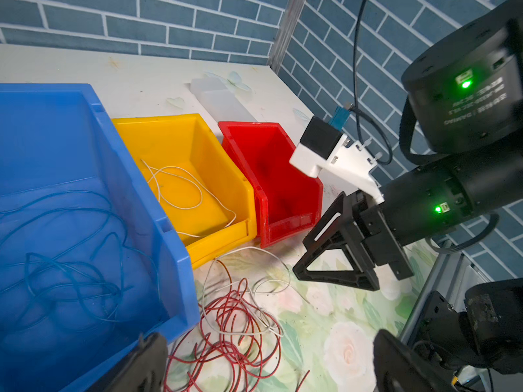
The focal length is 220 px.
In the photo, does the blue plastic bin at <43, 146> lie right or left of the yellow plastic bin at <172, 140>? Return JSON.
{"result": "left"}
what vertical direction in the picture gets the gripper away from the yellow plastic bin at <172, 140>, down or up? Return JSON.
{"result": "down"}
